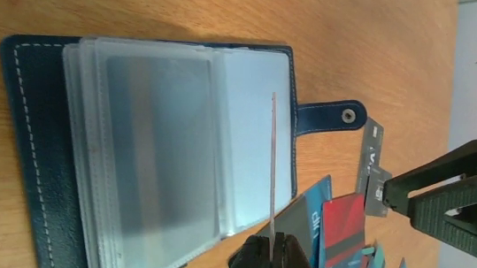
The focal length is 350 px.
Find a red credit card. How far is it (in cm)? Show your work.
Location: (343, 211)
Endpoints: (343, 196), (343, 259)
Size in pixels = 259 - 196 = 63 px
Physical size ≈ 5.5 cm
Depth = focal length * physical size / size in pixels = 350 * 5.5 / 63 = 30.6 cm
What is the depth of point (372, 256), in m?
0.372
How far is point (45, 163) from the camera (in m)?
0.113
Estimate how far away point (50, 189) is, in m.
0.115
